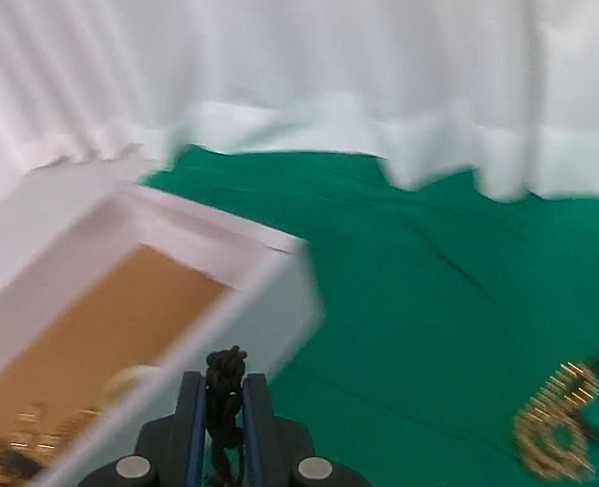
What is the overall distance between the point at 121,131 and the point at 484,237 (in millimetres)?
747

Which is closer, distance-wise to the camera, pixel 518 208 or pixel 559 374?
pixel 559 374

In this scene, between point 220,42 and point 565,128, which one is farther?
point 220,42

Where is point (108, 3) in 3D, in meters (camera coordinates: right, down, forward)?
(-0.275, -0.380, 0.540)

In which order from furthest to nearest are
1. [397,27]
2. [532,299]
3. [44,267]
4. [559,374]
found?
[44,267] → [397,27] → [532,299] → [559,374]

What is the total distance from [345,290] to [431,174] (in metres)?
0.210

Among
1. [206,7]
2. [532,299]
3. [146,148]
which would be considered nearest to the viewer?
[532,299]

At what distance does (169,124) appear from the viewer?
27.34 inches

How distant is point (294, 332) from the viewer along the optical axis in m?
0.402

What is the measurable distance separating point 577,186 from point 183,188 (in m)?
0.583

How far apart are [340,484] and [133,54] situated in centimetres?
67.8

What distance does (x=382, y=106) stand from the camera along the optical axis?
1.619 ft

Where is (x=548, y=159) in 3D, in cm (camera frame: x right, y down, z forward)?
(29.7, -10.0, 43.7)

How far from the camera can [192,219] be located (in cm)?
43.7

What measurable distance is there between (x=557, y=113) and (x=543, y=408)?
306 millimetres

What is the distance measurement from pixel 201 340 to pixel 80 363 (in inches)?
9.14

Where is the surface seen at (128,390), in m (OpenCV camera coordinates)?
(-0.173, 0.152, 0.398)

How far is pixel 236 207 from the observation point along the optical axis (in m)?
0.601

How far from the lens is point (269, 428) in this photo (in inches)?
3.70

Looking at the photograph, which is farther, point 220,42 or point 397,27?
point 220,42

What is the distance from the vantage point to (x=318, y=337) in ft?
1.342

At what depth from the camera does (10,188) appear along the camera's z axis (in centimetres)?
97.9

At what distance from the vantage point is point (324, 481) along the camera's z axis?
0.244 ft
